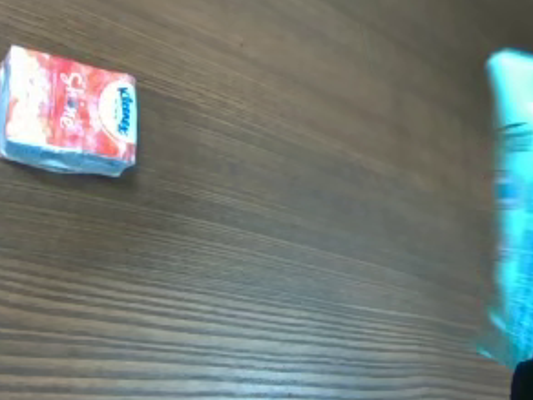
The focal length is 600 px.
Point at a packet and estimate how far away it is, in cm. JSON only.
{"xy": [66, 103], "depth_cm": 30.7}
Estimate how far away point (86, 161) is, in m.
0.312
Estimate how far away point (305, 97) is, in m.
0.475
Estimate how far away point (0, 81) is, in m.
0.302
